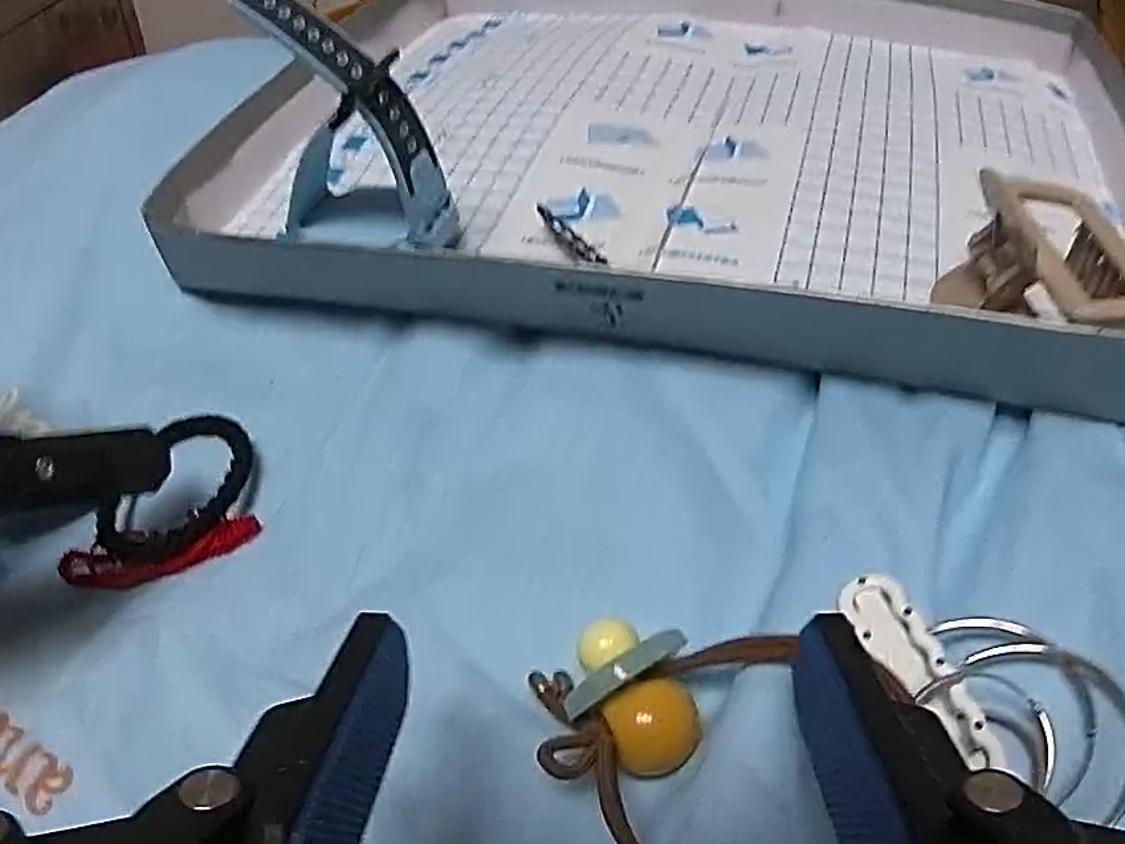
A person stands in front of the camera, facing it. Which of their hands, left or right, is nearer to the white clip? left
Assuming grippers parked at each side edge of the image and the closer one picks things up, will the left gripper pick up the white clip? no
